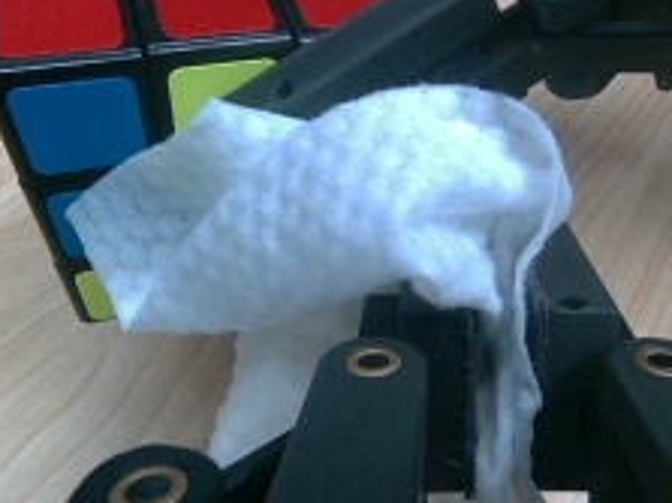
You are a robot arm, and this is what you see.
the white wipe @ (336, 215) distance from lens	2.9 in
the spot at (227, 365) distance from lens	6.4 in
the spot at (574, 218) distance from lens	7.5 in
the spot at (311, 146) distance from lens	2.9 in
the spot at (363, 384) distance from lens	2.7 in
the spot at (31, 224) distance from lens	7.4 in
